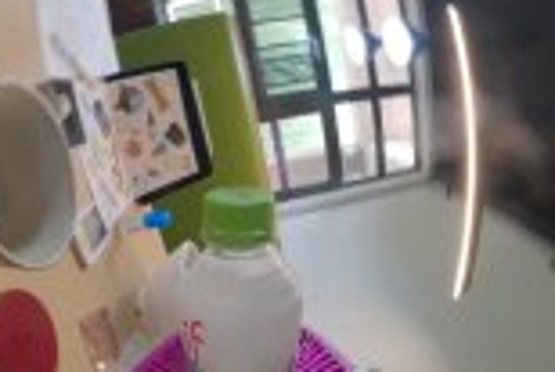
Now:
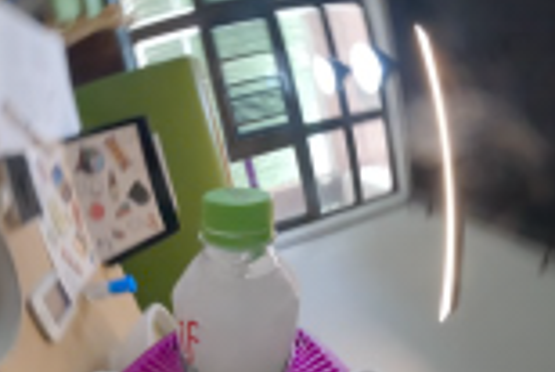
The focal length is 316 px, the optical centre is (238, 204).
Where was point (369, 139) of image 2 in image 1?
[395, 113]
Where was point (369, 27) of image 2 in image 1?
[401, 2]
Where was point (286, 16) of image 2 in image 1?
out of view
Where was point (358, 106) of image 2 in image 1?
[387, 79]
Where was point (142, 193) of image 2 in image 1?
[178, 134]
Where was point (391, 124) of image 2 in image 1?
[417, 100]
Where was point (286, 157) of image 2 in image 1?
[312, 124]
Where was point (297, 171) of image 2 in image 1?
[322, 139]
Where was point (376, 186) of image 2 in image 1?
[399, 160]
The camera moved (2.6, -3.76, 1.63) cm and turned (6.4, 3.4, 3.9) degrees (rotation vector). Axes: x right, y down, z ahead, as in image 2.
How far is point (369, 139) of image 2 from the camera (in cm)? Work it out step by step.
Same point in image 1: (395, 113)
Lens distortion: too large to triangulate
Estimated depth ~ 322.1 cm
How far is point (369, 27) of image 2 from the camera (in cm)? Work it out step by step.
Same point in image 1: (401, 2)
Lens distortion: too large to triangulate
Estimated depth ~ 280.0 cm
